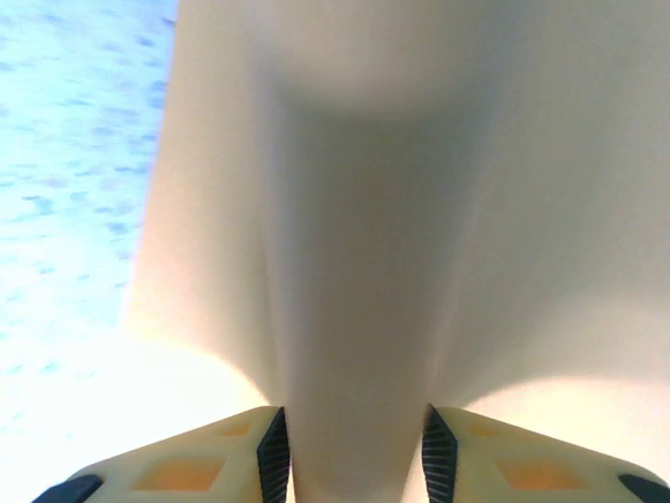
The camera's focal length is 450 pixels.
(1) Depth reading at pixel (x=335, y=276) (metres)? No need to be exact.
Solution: The depth is 0.10 meters.
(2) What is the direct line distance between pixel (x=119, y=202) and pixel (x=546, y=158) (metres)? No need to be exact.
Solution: About 0.09 meters, straight-line.
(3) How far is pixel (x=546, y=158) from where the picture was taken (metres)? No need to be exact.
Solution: About 0.09 meters.
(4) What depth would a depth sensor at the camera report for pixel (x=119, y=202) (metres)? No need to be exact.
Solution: That's 0.10 meters.
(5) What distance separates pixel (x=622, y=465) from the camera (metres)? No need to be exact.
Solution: Estimated at 0.06 meters.
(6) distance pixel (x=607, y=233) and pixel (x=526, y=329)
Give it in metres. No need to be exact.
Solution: That's roughly 0.03 meters.
